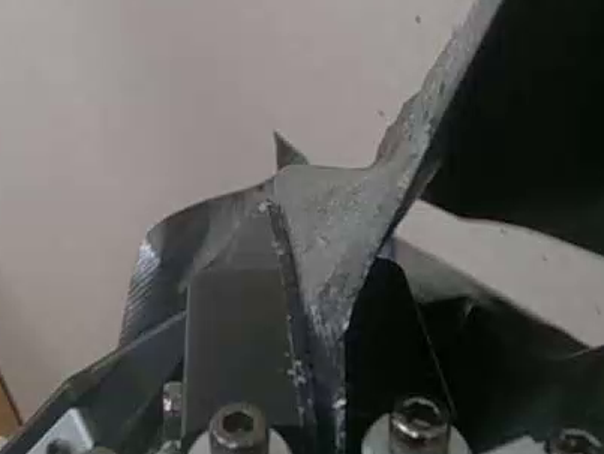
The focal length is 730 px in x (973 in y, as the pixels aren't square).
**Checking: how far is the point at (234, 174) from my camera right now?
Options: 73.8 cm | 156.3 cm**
73.8 cm

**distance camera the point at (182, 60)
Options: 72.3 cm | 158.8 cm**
72.3 cm

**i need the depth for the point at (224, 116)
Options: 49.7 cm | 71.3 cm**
71.3 cm

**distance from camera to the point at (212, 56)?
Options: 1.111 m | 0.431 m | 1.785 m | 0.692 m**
0.692 m

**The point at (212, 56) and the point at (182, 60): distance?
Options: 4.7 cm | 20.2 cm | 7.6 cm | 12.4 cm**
4.7 cm

